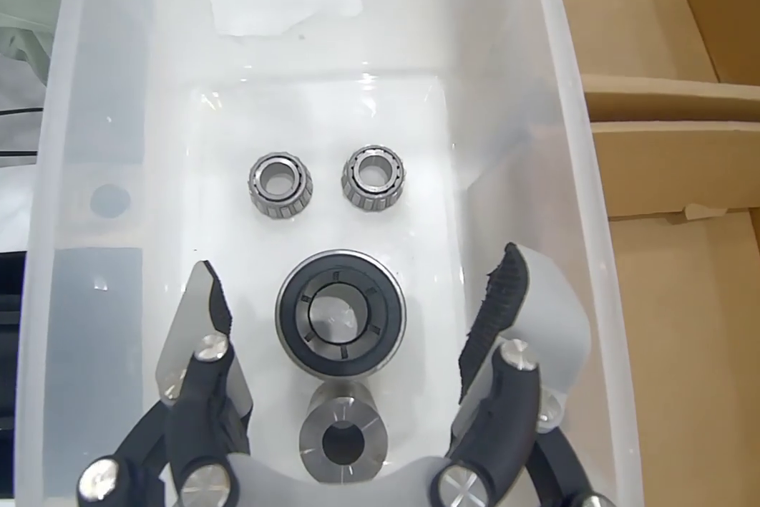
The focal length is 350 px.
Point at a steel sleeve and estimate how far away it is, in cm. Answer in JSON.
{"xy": [343, 441], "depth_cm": 14.4}
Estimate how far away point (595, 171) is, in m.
0.115
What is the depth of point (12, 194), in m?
0.434
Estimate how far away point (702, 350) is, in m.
0.197
